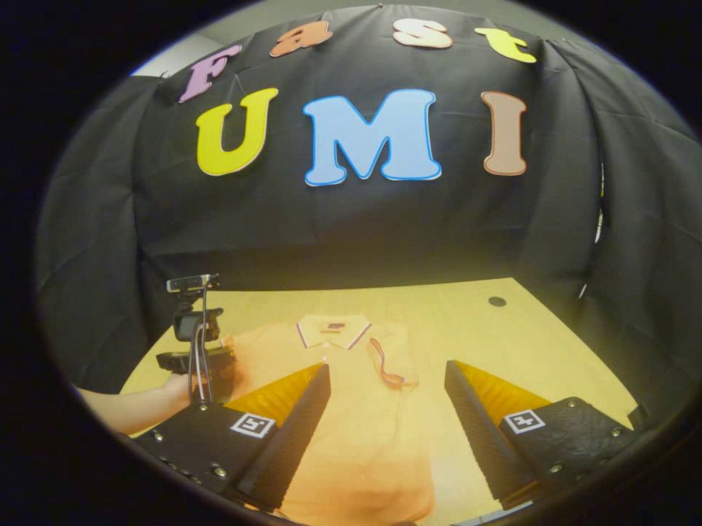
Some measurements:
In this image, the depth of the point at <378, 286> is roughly 69.5 cm.
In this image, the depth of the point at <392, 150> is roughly 51.0 cm.
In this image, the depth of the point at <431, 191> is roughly 54.9 cm.
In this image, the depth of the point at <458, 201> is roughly 55.6 cm.
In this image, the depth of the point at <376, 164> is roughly 53.1 cm.
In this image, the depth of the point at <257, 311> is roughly 61.5 cm.
